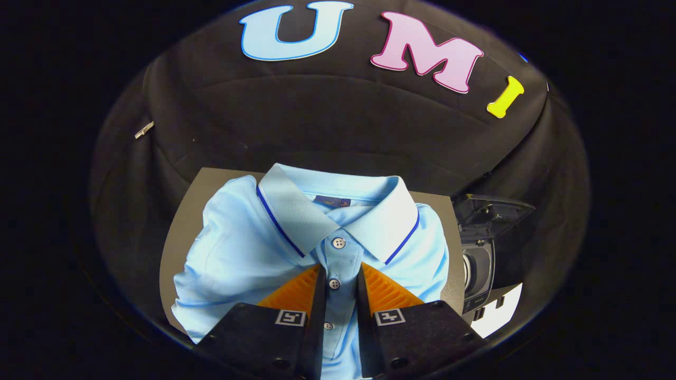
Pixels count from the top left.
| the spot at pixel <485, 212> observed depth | 26.4 cm. |
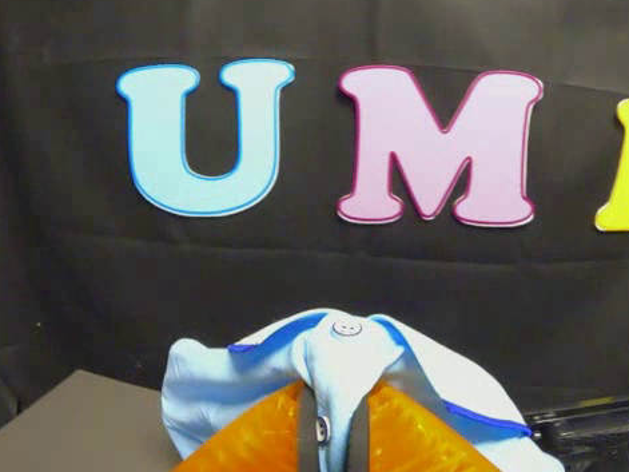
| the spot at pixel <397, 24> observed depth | 66.3 cm. |
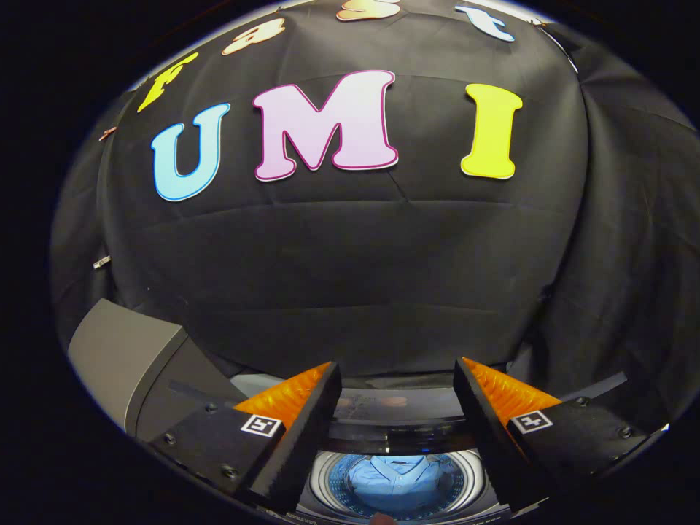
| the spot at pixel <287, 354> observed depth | 72.2 cm. |
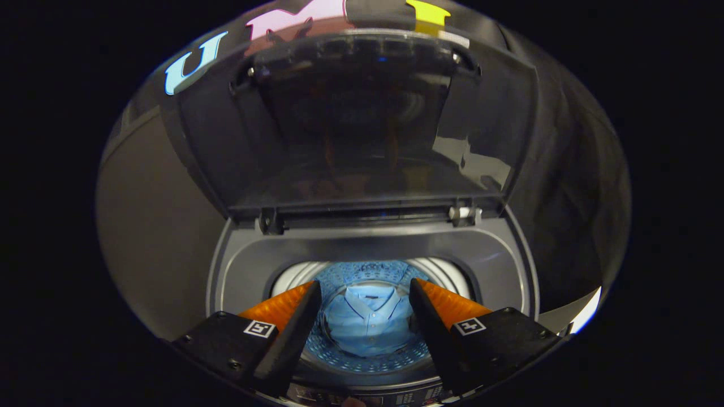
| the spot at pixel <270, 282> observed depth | 22.3 cm. |
